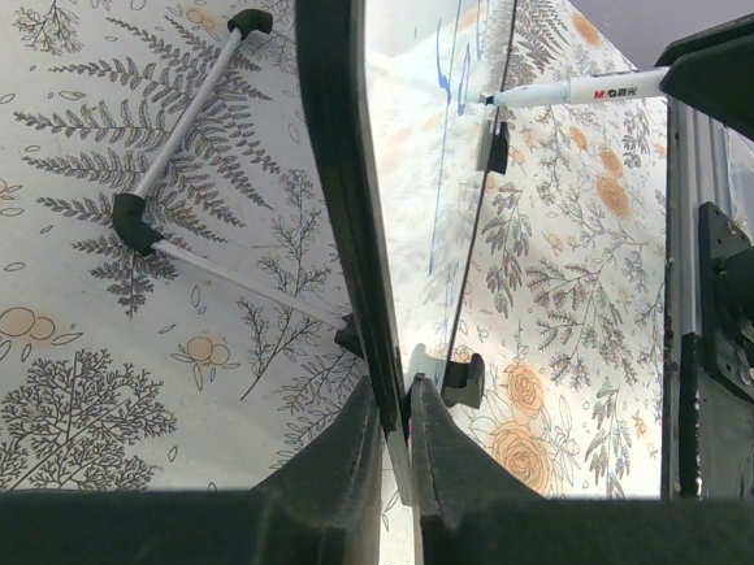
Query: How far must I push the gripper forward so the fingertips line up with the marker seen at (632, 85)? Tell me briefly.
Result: 12.2 centimeters more.
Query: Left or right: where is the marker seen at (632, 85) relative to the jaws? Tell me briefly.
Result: right
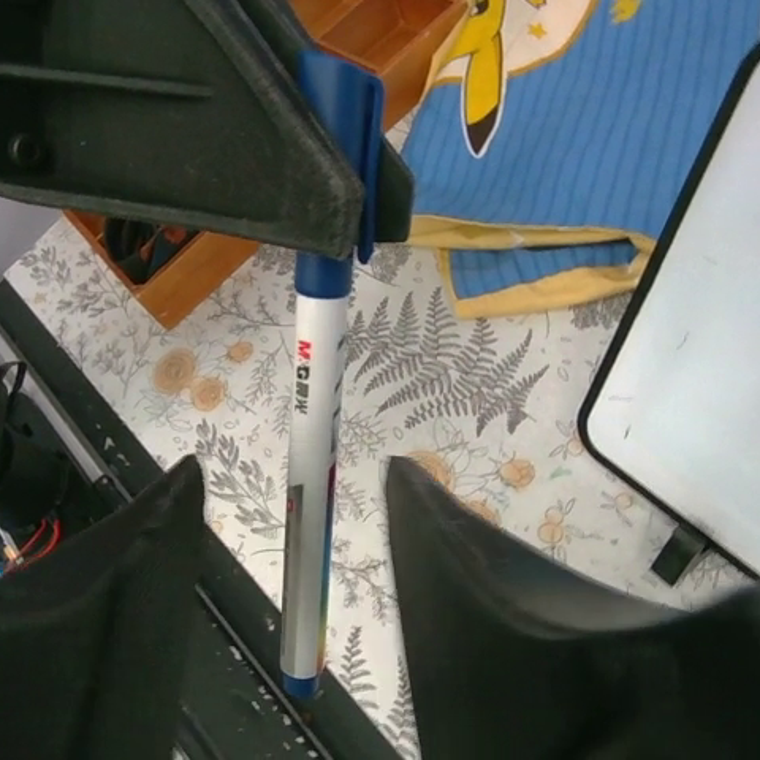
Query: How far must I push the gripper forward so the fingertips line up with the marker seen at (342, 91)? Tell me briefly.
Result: 2.8 centimeters more.
